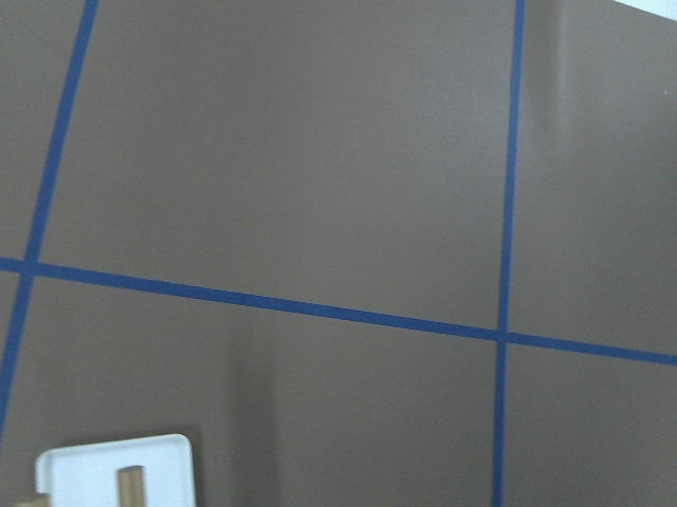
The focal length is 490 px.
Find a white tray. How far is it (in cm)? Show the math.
Location: (78, 477)
Edges: (36, 470), (191, 470)
Size in pixels = 191 - 36 = 155 px
Physical size: about 10.8 cm
Distance = focal length * physical size / size in pixels = 490 * 10.8 / 155 = 34.1 cm
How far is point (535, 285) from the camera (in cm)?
47.1
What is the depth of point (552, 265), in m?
0.479
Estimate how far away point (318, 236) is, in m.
0.429
